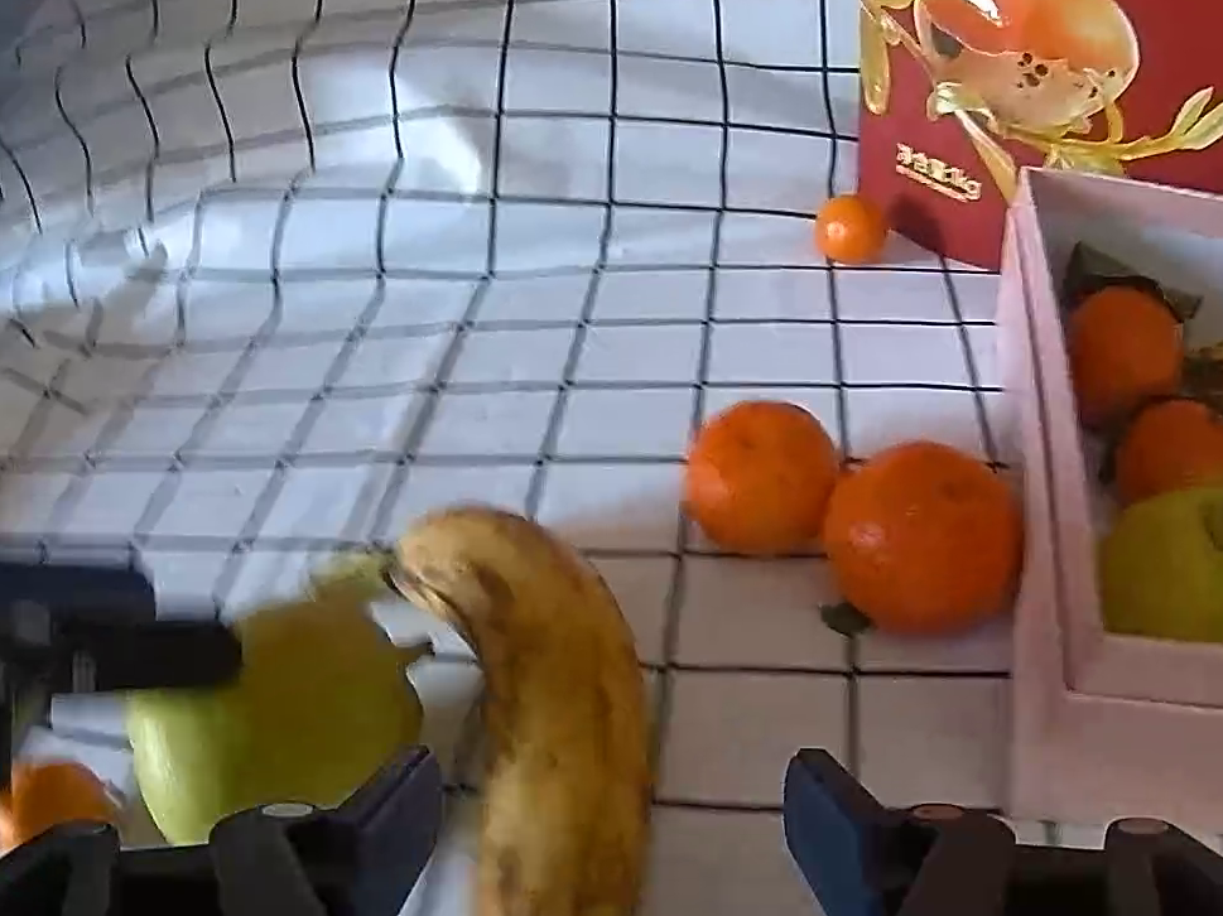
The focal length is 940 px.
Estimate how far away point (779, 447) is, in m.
0.24
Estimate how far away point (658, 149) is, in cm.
36.4
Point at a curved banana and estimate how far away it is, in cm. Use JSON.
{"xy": [567, 784], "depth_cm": 18.5}
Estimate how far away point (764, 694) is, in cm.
22.9
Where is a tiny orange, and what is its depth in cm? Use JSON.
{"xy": [762, 459], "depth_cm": 23.8}
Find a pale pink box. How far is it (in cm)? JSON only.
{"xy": [1135, 704], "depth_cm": 15.4}
